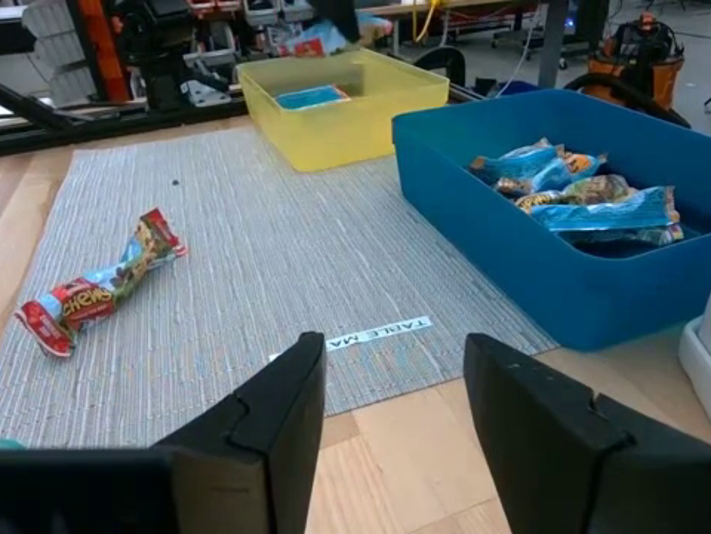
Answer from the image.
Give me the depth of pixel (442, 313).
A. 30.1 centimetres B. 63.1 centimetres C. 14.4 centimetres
A
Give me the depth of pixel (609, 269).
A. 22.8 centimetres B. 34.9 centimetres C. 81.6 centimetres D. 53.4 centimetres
A
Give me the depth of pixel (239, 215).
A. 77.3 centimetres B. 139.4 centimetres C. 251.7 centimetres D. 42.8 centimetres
D
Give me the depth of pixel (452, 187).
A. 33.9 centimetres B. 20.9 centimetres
A
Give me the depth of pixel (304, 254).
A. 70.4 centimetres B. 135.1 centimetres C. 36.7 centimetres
C
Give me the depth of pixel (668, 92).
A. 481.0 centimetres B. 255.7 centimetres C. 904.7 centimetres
B
